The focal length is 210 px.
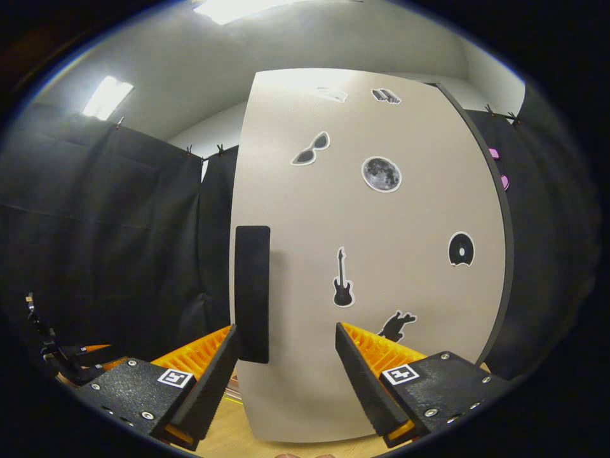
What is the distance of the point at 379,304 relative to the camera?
16.0 cm

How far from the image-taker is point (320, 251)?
0.178m

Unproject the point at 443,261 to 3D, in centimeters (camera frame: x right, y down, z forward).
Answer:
(12.9, 3.3, 15.5)

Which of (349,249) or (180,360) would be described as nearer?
(180,360)

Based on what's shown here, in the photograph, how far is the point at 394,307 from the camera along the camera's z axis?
0.512ft

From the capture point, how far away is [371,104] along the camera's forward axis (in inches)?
7.73

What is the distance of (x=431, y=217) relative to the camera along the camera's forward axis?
164 millimetres

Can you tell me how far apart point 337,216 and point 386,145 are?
0.103 metres

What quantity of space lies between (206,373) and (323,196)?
0.177 meters

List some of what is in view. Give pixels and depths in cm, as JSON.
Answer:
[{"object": "part-open cabinet door", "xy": [372, 254], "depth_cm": 16.9}]

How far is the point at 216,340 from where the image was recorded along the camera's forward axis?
10.5 centimetres

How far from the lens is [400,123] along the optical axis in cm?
18.5

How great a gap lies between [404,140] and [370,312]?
19.7 cm

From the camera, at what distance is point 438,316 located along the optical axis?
145 mm

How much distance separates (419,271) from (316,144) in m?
0.172

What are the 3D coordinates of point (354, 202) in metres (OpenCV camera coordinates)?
(0.045, -0.027, 0.181)

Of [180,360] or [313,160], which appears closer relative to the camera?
[180,360]

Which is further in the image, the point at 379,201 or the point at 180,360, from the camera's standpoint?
the point at 379,201
